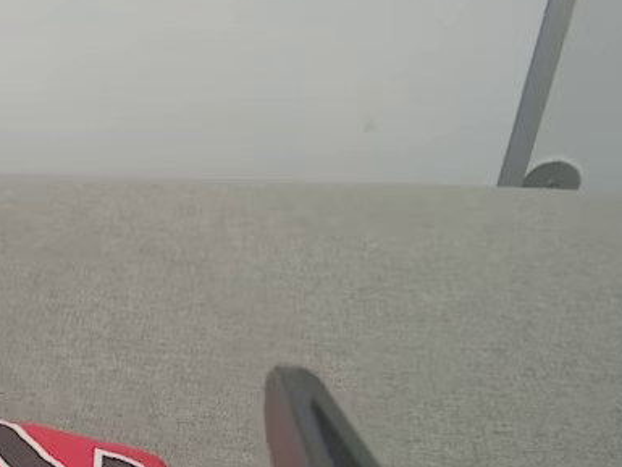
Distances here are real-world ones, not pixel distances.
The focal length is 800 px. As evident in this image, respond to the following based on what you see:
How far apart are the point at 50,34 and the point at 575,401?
1.373ft

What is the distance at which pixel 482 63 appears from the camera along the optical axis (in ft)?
1.975

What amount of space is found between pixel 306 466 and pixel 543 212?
1.167ft

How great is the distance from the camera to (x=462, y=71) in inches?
23.75

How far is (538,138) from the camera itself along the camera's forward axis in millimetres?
651

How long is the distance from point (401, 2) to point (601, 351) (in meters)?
0.305

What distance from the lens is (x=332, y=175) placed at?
0.643m

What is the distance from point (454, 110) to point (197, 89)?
185 millimetres

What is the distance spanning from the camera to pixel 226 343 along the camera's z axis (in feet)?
1.053

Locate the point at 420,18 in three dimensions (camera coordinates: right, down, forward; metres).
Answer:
(0.070, -0.144, 0.577)

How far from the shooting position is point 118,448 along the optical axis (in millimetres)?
244

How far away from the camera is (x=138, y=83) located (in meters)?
0.585

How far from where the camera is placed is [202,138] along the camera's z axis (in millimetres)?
615

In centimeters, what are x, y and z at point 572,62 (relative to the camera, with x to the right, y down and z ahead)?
(17.4, -11.8, 61.7)

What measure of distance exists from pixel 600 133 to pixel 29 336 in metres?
0.482

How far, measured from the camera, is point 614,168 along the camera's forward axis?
0.675 metres

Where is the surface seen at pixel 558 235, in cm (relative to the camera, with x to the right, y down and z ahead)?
(11.1, 0.2, 41.3)
